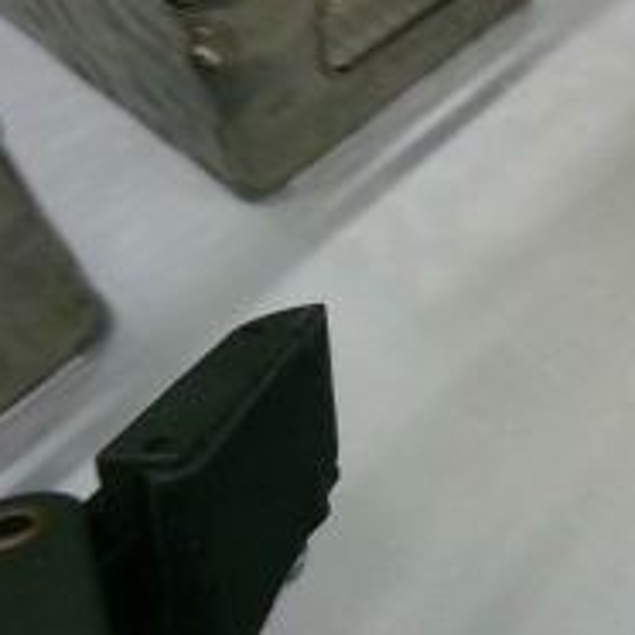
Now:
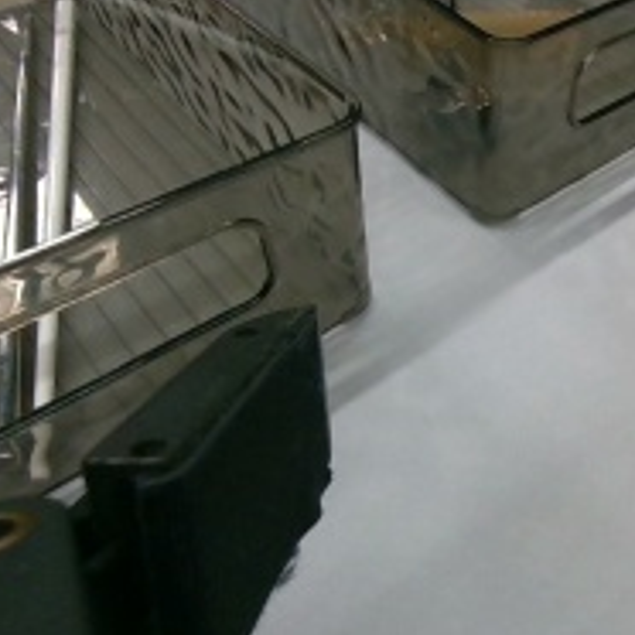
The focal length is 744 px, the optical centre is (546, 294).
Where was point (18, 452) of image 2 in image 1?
out of view
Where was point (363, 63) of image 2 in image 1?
[60, 12]
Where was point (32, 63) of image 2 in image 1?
out of view
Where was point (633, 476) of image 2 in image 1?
[431, 490]
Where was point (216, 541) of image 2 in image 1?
on the gripper
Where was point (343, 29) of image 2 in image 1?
out of view
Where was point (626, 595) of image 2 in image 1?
[427, 630]
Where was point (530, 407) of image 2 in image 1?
hidden
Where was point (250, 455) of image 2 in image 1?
on the gripper
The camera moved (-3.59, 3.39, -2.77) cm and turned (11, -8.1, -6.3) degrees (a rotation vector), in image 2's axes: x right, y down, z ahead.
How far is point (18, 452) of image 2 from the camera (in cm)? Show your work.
Same point in image 1: out of view, so can't triangulate
Depth ≈ 17.6 cm
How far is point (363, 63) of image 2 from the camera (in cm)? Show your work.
Same point in image 1: (60, 12)
Lens distortion: small
Without the rotation = (60, 12) rotated by (-11, 8.1, 6.3) degrees = (241, 141)
Shift in x = 241 - 363 = -122 px
Pixels from centre = 241 - 546 = -305 px
Depth = (focal length · move right - pixels from centre · move ahead) / shift = (744 · (-3.59) - (-305) · (-2.77)) / (-122) = (-2670.96 - 844.85) / (-122) = -3515.81 / (-122) = 28.8 cm
